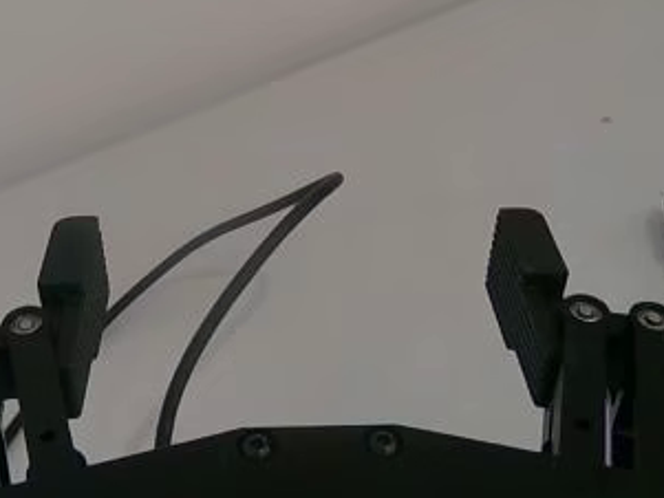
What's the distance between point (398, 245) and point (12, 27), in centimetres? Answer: Close to 25.2 cm.
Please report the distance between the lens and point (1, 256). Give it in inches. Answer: Looks like 18.6 in.
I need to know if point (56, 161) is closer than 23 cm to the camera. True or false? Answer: False.
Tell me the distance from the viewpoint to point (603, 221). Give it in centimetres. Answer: About 40.9 cm from the camera.
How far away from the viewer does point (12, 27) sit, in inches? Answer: Somewhere near 18.7 in.
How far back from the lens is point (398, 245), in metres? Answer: 0.421 m.
